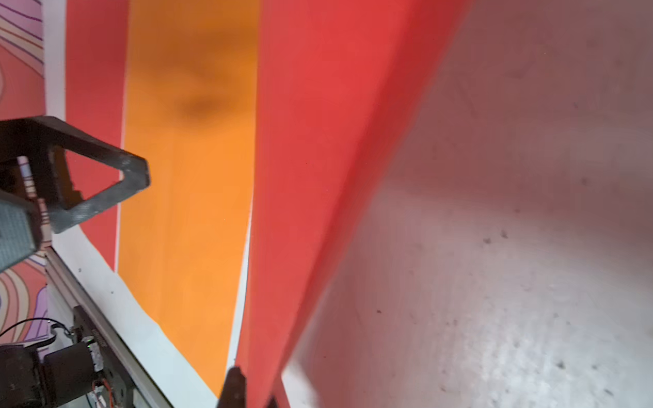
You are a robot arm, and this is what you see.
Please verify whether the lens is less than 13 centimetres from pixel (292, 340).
Yes
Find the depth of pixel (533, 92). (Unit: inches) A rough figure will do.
Roughly 6 inches
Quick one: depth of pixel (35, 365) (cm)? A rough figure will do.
Roughly 37 centimetres
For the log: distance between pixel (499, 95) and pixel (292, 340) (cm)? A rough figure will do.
Roughly 12 centimetres
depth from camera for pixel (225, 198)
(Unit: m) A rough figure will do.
Roughly 0.25 metres
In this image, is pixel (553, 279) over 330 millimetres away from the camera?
No
